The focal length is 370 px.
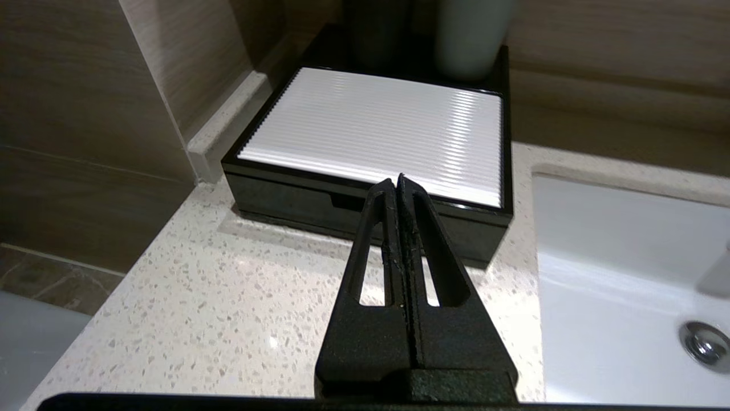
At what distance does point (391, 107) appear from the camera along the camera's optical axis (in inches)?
12.95

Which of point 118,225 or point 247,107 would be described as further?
point 118,225

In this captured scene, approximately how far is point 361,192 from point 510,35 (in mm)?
282

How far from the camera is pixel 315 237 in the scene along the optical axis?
0.315 meters

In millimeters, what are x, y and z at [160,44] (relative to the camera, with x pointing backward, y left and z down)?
(-270, 149, -123)

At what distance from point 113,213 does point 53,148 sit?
9.8cm

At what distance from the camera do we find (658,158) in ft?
1.278

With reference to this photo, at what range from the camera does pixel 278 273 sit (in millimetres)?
291

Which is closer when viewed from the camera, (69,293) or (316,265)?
(316,265)

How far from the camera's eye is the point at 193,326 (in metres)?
0.263

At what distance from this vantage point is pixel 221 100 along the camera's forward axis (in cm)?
36.1

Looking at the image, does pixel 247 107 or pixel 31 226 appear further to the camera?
pixel 31 226

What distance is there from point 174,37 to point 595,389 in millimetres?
499

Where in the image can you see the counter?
[228,285]

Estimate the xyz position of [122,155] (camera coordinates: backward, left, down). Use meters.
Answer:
(-0.349, 0.227, -0.055)

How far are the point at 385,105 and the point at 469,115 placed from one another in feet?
0.241

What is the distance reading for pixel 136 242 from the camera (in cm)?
48.8

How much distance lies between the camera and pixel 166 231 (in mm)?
316
